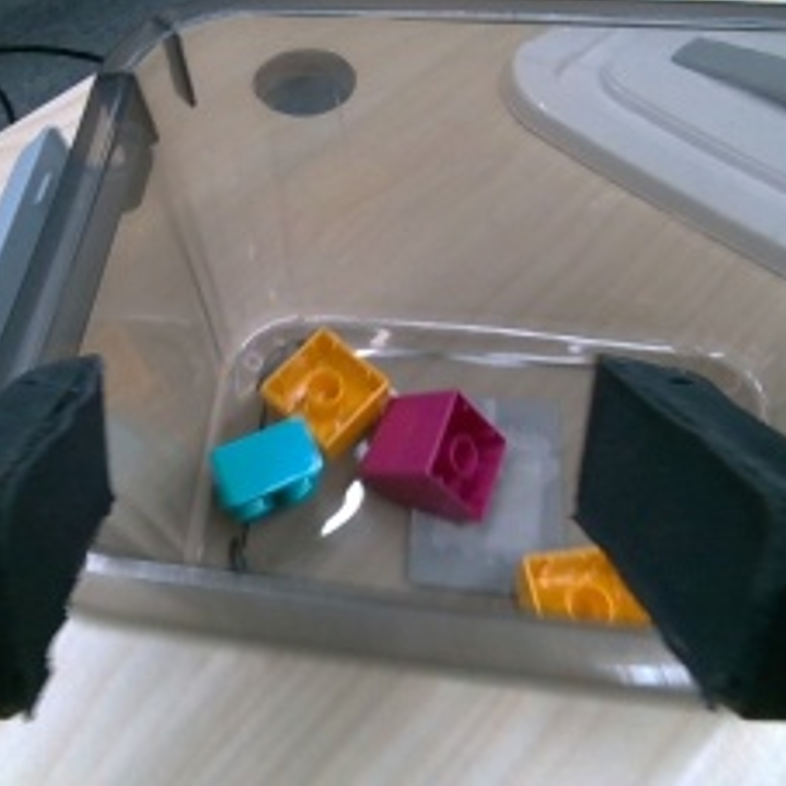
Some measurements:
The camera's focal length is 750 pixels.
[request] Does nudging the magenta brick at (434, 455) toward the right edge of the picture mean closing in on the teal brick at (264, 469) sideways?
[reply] No
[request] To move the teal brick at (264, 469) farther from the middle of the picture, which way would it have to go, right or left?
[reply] Left
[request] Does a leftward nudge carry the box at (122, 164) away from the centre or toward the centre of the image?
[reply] Away from the centre
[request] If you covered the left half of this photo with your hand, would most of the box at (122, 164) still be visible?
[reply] No
